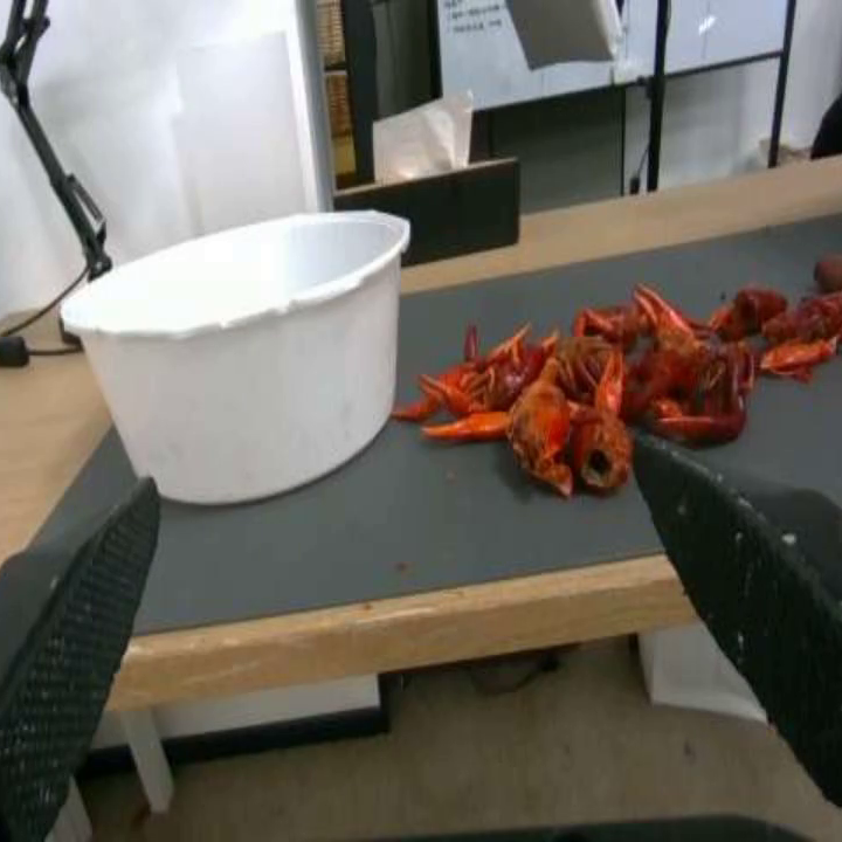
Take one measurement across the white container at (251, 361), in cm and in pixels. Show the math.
Actual span ≈ 17.8 cm
Opposite edges: (107, 403), (396, 320)
Span in pixels = sqrt((396 - 107)^2 + (403 - 320)^2) = 301 px
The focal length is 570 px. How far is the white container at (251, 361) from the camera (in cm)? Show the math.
Distance = focal length * actual span / span in pixels = 570 * 17.8 / 301 = 33.7 cm
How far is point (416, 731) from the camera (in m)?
1.150
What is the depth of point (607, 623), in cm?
25.1
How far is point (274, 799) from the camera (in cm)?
107.5
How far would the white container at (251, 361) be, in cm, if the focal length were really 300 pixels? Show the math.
Distance = focal length * actual span / span in pixels = 300 * 17.8 / 301 = 17.7 cm
